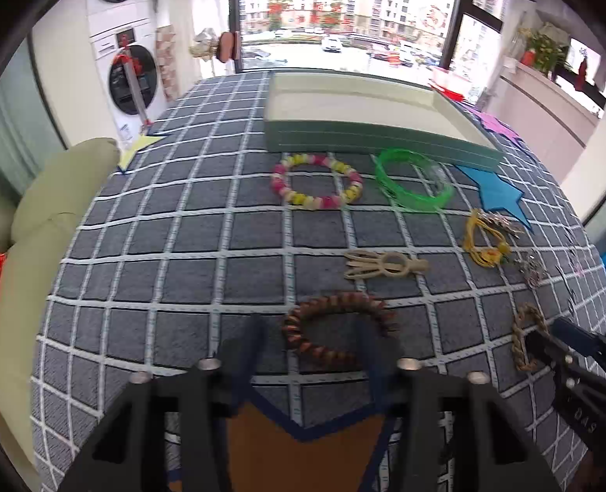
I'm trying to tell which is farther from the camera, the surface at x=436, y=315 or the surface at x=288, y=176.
the surface at x=288, y=176
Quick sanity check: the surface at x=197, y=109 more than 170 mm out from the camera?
yes
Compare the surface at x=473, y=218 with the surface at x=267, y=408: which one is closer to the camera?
the surface at x=267, y=408
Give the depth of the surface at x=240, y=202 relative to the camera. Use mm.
about 177 mm
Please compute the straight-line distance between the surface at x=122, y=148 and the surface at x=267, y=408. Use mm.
about 1227 mm
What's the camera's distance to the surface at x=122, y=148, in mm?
about 821 mm
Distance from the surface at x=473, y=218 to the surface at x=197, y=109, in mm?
about 373 mm
